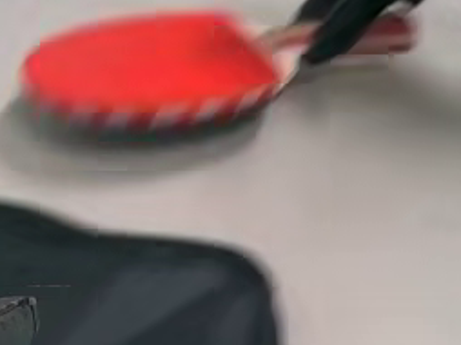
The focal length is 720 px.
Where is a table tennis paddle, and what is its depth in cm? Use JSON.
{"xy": [118, 93], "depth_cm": 41.7}
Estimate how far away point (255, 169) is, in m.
0.387
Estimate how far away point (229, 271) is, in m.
0.309
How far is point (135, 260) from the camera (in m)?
0.319
